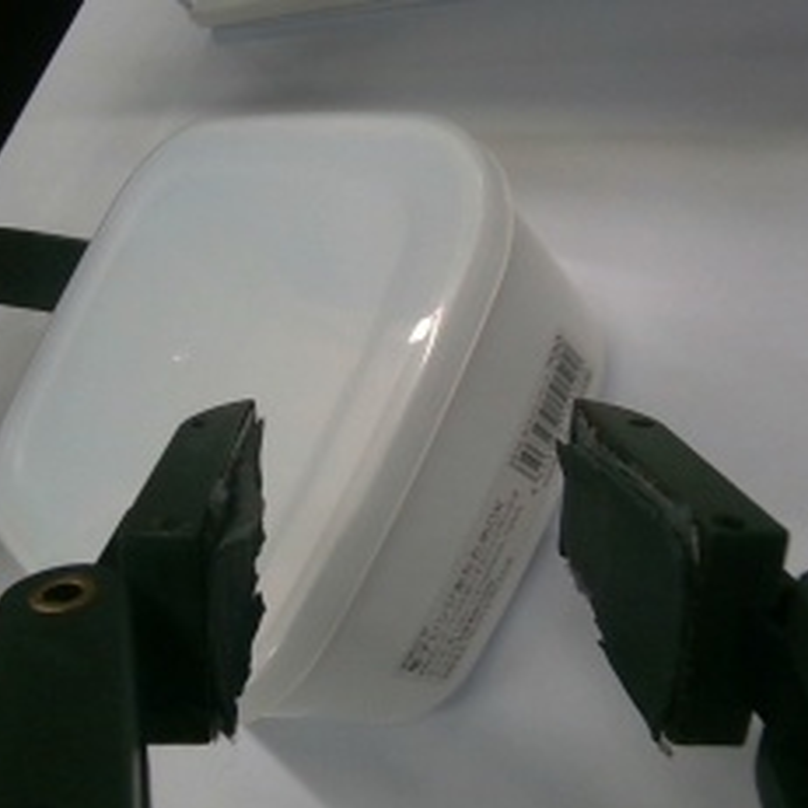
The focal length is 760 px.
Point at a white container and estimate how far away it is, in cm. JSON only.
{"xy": [316, 278], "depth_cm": 13.8}
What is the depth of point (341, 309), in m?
0.132
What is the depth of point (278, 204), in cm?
15.2
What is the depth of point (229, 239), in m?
0.159
